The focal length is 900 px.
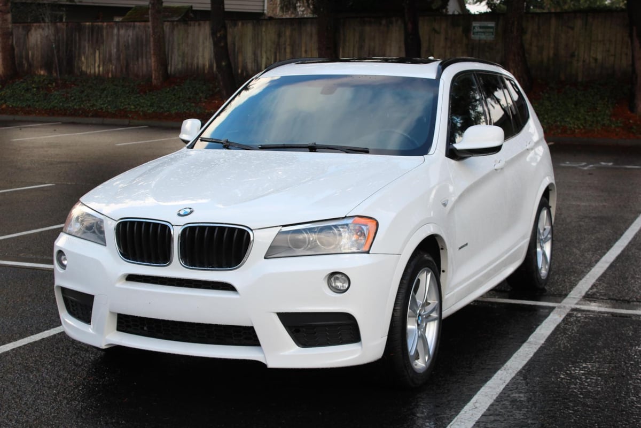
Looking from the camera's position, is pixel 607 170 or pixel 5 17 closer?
pixel 607 170

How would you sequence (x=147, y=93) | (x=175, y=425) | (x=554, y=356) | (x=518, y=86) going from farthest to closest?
(x=147, y=93), (x=518, y=86), (x=554, y=356), (x=175, y=425)

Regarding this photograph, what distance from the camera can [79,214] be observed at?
15.9 ft

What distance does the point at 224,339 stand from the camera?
14.4 feet

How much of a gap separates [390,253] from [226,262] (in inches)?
31.4

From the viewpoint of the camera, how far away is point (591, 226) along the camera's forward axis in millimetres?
9945

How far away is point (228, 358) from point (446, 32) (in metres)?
24.4

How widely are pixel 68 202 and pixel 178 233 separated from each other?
7296 millimetres

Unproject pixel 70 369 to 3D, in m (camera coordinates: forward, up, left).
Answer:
(5.13, -0.89, 1.43)

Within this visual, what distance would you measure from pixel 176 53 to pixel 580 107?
13970 millimetres

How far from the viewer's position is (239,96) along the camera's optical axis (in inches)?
253

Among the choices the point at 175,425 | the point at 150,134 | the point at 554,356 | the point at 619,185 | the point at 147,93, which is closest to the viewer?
the point at 175,425

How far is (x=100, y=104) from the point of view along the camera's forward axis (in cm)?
2816

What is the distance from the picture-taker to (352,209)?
173 inches

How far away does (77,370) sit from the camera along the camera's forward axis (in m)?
5.12

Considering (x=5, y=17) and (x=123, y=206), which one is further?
(x=5, y=17)

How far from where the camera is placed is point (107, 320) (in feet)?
14.8

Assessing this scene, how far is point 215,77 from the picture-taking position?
29.6 m

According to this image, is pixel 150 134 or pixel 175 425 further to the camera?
pixel 150 134

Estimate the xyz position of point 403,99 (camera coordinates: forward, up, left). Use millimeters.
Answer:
(5770, 734, -535)

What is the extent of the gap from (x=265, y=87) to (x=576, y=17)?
70.4ft

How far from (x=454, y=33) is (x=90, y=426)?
2456cm

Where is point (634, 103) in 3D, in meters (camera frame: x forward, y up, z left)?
(22.48, 2.77, -7.89)
